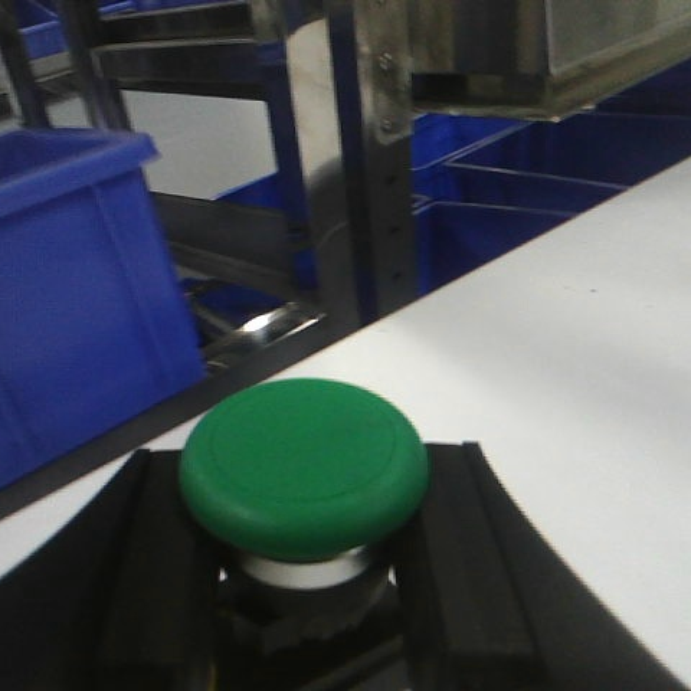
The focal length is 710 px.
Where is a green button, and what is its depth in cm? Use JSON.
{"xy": [304, 468], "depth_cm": 10.7}
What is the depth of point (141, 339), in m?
0.471
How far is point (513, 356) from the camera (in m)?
0.408
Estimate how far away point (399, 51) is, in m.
0.562
